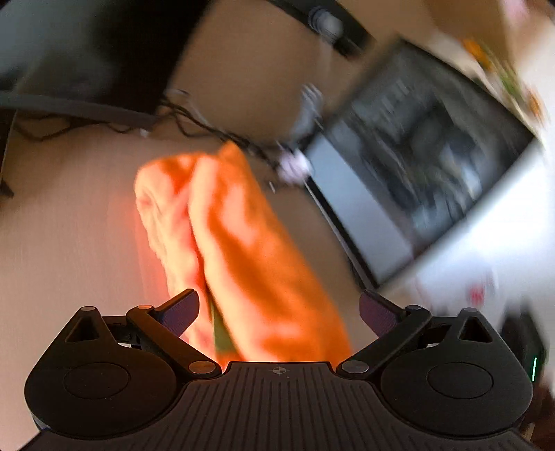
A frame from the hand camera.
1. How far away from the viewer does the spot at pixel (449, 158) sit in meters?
0.335 m
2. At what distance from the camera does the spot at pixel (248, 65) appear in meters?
0.419 m
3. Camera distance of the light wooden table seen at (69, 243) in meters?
0.170 m
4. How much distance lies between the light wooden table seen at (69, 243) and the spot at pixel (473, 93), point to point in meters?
0.547 m
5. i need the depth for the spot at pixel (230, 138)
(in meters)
0.434 m
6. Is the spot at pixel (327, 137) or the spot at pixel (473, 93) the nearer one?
the spot at pixel (473, 93)
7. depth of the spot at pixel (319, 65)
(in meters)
0.481 m
